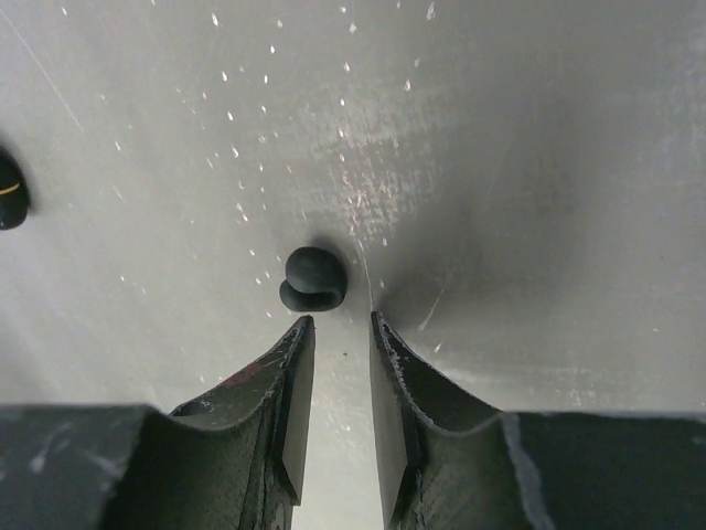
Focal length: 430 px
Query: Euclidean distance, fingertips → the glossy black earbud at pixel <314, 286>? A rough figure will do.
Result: 2 centimeters.
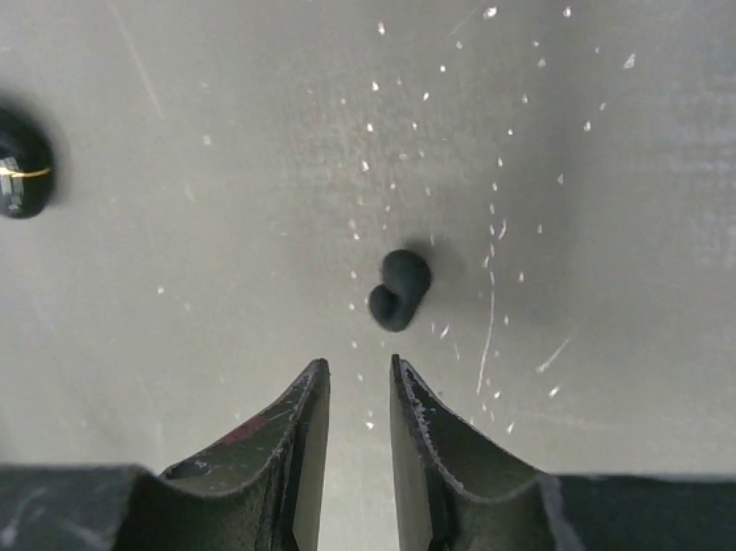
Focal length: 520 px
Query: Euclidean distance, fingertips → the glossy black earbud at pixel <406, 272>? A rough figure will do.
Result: 4 centimeters.
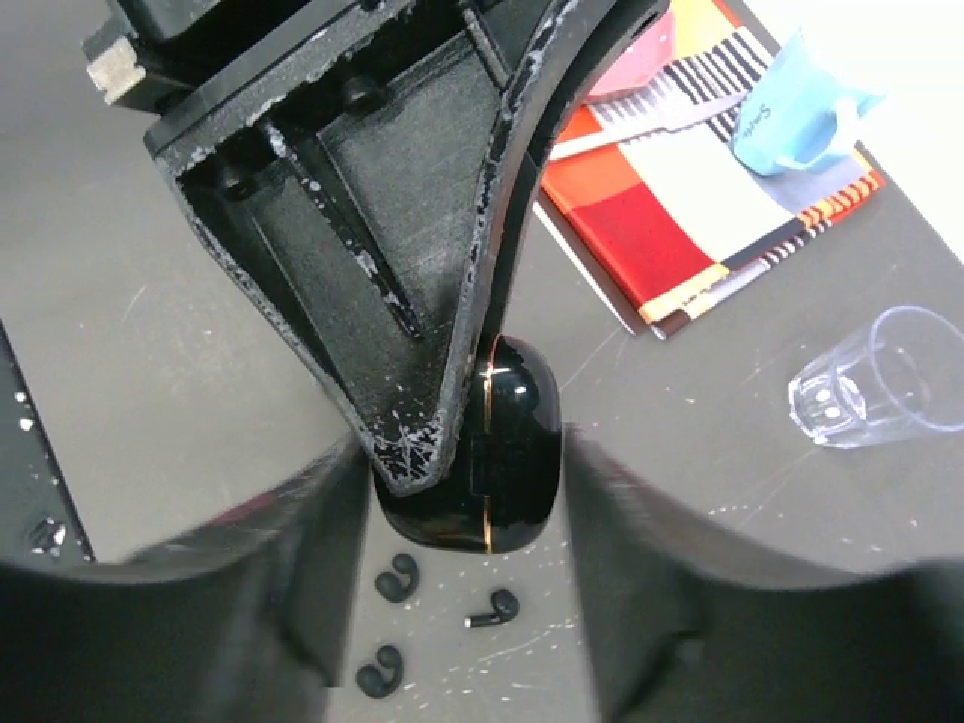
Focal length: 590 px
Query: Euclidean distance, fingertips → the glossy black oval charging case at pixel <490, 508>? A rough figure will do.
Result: 2 centimeters.
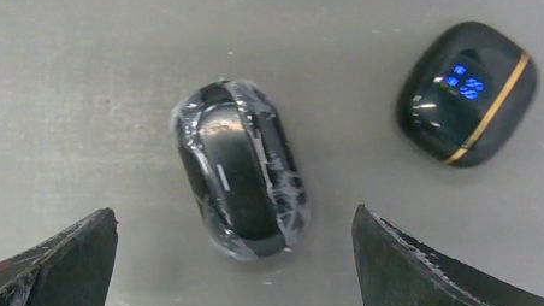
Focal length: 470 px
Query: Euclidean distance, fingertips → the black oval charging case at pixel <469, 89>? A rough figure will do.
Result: 10 centimeters.
